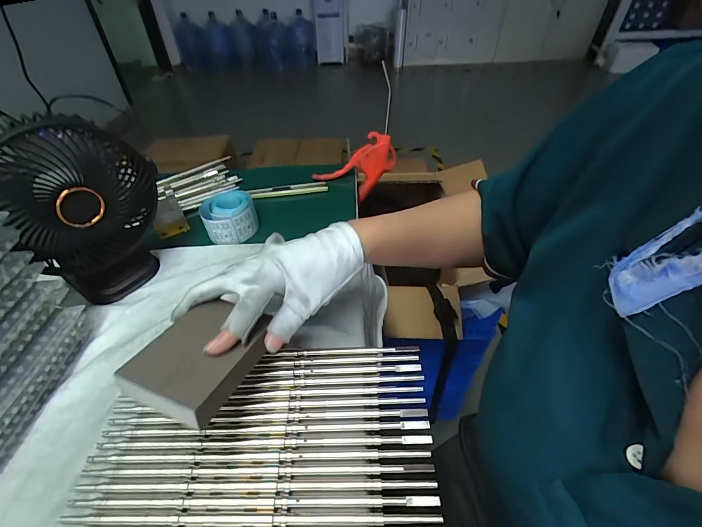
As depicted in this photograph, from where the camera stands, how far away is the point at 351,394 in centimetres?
28.9

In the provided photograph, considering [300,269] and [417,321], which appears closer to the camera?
[300,269]

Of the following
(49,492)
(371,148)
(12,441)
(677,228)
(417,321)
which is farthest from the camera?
(417,321)

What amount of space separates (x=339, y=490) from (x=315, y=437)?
0.041 metres

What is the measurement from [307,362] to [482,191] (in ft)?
0.786

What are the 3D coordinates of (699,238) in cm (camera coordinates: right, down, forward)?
(14.7, -1.0, 15.6)

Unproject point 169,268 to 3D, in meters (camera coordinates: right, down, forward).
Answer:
(-0.222, 0.007, 0.418)

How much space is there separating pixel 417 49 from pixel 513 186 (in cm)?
252.3

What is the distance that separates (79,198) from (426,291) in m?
0.501

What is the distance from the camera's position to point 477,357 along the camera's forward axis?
744 millimetres

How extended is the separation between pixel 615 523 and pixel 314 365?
216 mm

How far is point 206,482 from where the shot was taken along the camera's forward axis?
24.3 cm

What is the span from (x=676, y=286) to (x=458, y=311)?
1.638 ft

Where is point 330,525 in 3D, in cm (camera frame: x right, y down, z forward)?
(-1.4, 17.3, 22.4)

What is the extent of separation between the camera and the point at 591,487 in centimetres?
17.1

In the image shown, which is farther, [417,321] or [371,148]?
[417,321]

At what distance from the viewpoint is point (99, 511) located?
23.4 centimetres

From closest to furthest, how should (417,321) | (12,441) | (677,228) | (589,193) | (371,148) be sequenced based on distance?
(677,228) → (589,193) → (12,441) → (371,148) → (417,321)

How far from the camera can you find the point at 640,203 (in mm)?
197

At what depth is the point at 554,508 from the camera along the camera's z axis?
18.5cm

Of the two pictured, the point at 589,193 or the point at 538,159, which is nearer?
the point at 589,193

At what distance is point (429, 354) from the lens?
1.916 feet

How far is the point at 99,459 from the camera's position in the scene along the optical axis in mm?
261
